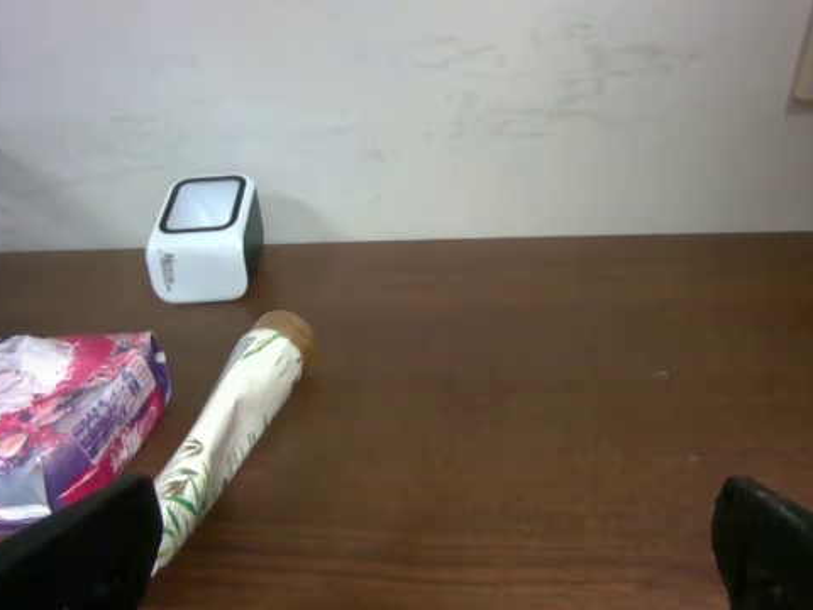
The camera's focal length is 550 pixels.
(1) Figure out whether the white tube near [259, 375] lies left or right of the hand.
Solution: left
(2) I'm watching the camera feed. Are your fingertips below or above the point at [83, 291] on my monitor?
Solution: below
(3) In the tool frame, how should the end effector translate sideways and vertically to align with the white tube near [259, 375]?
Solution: left 10.7 cm; down 11.2 cm
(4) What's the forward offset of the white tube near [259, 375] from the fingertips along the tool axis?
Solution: 21.9 cm
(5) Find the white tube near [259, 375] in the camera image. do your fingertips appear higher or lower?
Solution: lower
